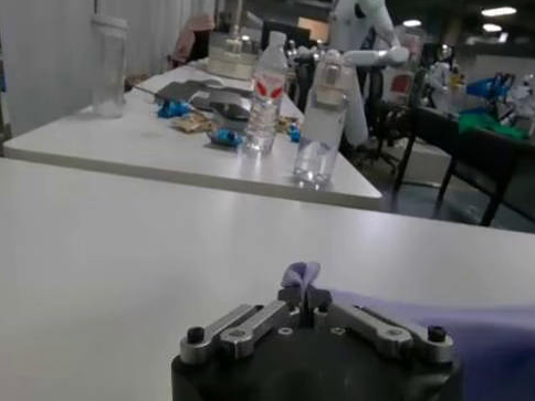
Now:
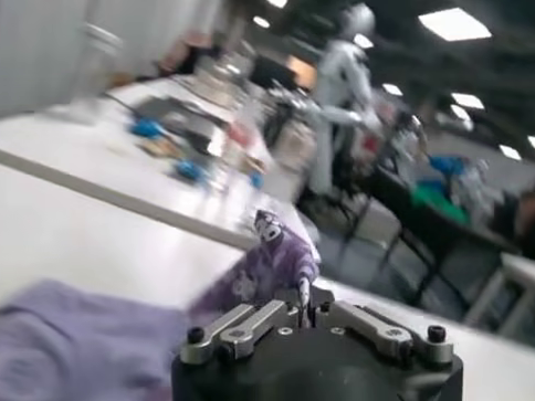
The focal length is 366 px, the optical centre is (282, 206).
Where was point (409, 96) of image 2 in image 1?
[432, 25]
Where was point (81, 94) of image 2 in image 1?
[104, 90]
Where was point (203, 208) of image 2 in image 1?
[250, 169]
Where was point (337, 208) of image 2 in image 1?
[379, 158]
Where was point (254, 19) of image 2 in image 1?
out of view
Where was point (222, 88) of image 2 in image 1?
[239, 61]
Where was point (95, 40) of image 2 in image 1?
[104, 27]
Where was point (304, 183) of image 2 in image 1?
[341, 134]
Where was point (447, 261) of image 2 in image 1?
[511, 186]
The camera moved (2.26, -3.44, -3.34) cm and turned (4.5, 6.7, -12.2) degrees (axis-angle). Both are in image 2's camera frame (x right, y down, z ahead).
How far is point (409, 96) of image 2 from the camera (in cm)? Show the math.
Match in image 1: (432, 25)
Lens distortion: small
Corrected for the turn = (432, 25) rotated by (-4.5, -6.7, 12.2) degrees = (409, 95)
Parallax in y = 95 − 96 = -1 px, too small to triangulate
Depth ≈ 639.2 cm
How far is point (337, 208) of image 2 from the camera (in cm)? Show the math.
Match in image 1: (379, 158)
Lens distortion: small
Corrected for the turn = (379, 158) rotated by (-4.5, -6.7, 12.2) degrees = (339, 204)
Parallax in y = 204 − 208 = -4 px, too small to triangulate
Depth ≈ 435.0 cm
